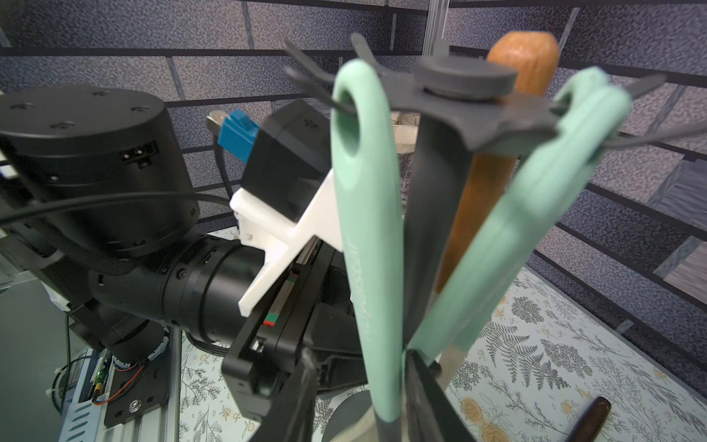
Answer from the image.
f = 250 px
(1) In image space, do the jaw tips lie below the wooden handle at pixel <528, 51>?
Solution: yes
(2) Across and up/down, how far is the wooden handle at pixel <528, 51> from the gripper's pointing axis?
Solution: right 5.4 centimetres, up 9.8 centimetres
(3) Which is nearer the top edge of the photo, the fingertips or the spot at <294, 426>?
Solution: the fingertips
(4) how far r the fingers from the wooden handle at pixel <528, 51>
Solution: 11.6 centimetres
